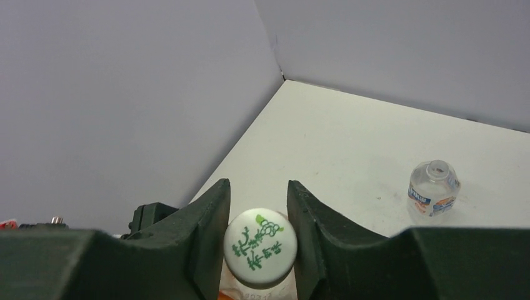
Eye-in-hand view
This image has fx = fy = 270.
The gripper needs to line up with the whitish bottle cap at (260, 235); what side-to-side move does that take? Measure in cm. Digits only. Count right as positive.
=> +0.2
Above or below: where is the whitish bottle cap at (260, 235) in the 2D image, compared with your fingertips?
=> below
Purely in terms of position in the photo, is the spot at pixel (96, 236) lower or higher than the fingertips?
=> lower
